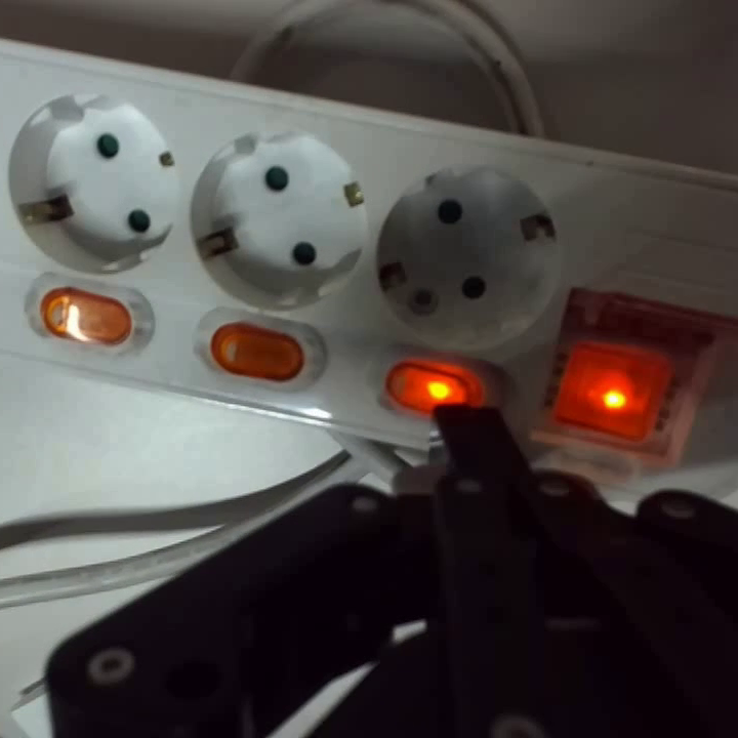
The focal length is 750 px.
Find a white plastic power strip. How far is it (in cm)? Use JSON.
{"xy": [602, 221], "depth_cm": 16.1}
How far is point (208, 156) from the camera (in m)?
0.165
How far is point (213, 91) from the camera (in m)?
0.161
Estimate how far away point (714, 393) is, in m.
0.168
